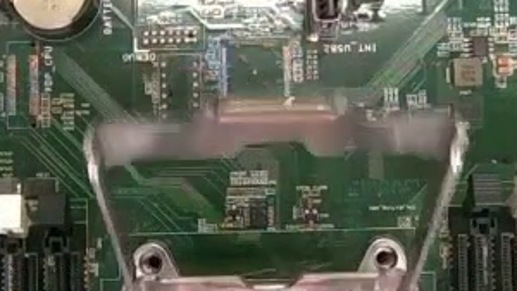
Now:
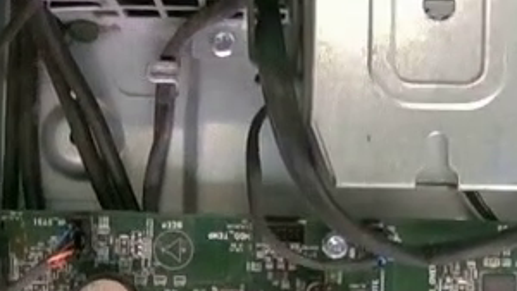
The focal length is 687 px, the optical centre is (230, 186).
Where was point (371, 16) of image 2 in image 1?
out of view
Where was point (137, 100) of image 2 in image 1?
out of view
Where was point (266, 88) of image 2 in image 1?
out of view
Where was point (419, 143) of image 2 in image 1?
out of view
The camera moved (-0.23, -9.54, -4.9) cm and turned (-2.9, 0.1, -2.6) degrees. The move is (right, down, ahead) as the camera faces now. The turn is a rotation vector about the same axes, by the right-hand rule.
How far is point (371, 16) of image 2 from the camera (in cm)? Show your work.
In image 1: out of view, so can't triangulate
Depth by eye ~ 13.2 cm
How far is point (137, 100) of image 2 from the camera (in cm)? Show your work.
In image 1: out of view, so can't triangulate
Depth by eye ~ 23.2 cm
